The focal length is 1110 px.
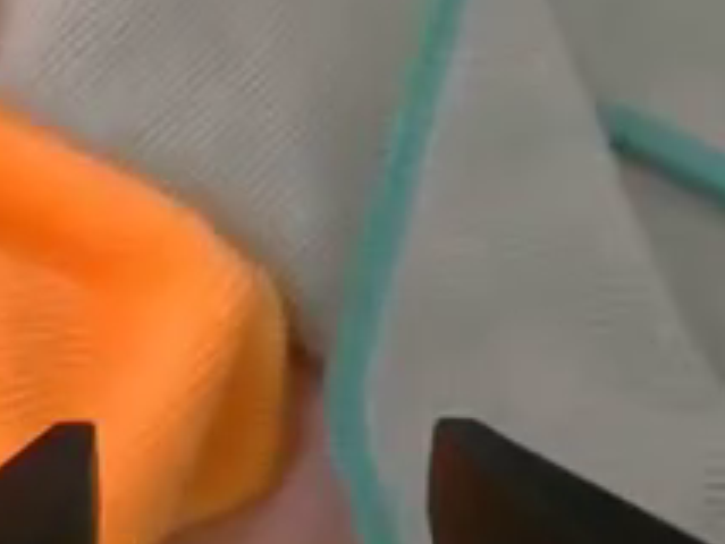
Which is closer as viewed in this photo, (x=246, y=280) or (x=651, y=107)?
(x=246, y=280)

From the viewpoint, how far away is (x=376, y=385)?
0.552 ft

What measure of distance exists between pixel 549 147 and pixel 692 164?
2.5cm

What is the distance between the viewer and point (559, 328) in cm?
18.2

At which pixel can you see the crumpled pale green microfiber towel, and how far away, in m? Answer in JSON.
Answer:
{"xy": [604, 175], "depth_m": 0.196}

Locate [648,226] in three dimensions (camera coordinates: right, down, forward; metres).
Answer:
(0.048, -0.008, 0.201)

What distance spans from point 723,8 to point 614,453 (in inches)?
3.52

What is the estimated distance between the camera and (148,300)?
0.164 meters

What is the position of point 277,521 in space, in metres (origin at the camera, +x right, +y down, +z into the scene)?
(-0.015, 0.044, 0.192)

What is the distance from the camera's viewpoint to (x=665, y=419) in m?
0.173

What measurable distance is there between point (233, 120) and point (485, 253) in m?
0.047

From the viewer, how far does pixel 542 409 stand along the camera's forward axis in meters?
0.171

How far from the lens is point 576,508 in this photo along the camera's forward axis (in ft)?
0.287

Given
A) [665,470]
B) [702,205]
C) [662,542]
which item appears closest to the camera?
[662,542]

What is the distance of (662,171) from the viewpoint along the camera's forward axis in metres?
0.203

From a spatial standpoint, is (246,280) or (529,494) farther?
(246,280)

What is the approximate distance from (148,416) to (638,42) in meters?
0.114

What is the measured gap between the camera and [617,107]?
0.207 m
